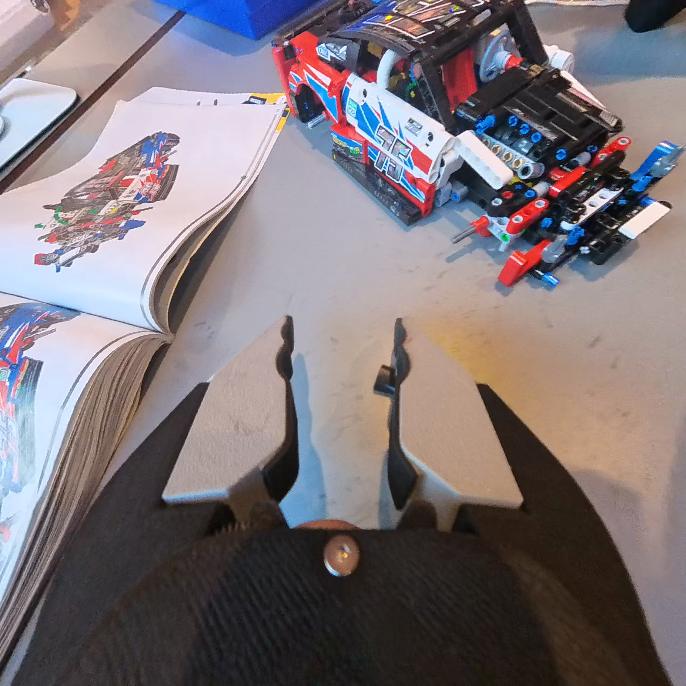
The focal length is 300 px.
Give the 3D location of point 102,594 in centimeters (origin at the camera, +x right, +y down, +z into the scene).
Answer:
(-3.9, 4.1, 4.8)

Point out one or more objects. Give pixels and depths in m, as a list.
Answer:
- small black peg (382, 379): 0.159 m
- open instruction book (124, 203): 0.236 m
- grey table (374, 280): 0.193 m

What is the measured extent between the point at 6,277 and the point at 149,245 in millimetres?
109

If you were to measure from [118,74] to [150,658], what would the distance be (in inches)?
21.65

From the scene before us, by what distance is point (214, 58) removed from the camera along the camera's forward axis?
1.130ft

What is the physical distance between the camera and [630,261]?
0.555ft

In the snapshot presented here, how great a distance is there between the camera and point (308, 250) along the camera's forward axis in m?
0.213

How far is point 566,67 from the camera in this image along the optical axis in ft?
0.581

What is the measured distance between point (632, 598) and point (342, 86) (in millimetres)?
273

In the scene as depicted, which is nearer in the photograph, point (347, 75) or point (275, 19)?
point (347, 75)

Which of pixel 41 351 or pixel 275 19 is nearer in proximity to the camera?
pixel 41 351

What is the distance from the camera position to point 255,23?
1.075 feet

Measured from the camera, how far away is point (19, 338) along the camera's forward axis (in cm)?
17.5

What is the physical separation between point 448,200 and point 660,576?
0.721 feet

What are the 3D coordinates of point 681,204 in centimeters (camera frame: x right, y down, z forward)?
(20.2, -8.2, 17.8)

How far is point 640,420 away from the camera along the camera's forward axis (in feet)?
0.453

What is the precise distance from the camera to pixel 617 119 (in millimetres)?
151
